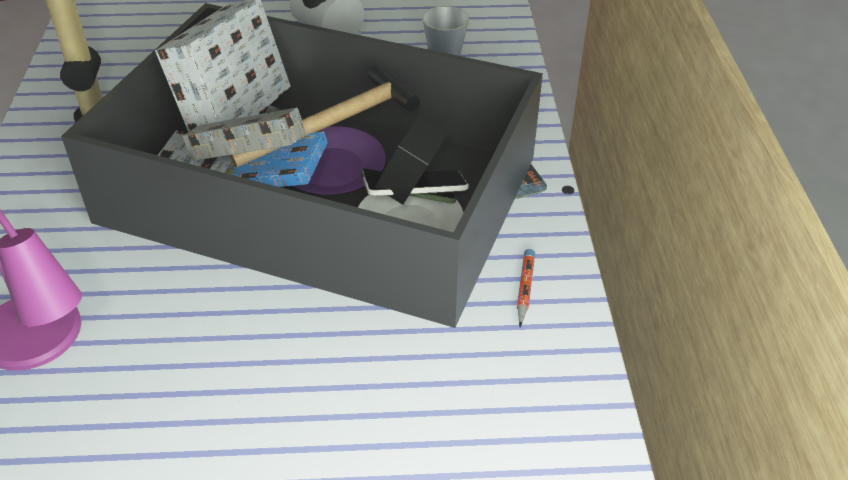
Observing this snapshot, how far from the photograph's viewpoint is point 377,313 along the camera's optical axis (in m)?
1.28

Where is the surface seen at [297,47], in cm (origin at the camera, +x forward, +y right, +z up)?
(154.2, -21.5, 32.7)

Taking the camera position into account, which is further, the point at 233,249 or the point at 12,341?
the point at 233,249

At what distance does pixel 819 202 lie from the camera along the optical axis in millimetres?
2876

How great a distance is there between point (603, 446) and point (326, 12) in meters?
0.93

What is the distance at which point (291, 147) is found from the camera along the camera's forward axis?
52.79 inches

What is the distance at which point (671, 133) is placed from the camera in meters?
1.60

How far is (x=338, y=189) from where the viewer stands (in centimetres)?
145.0

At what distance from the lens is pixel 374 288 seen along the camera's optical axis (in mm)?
1269

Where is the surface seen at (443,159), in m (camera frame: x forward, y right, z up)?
(1.525, 0.033, 0.135)

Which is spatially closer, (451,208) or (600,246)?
(451,208)

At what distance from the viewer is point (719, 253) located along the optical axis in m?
1.39

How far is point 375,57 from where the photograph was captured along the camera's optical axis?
1496 millimetres

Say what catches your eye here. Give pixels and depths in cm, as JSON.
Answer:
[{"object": "box", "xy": [287, 162], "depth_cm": 130.7}]

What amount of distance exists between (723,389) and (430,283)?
51.2 centimetres

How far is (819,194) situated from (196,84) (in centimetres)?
222.7

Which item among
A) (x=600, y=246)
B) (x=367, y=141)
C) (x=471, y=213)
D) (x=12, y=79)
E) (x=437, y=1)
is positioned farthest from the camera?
(x=12, y=79)

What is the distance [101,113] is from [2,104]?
216.5 centimetres
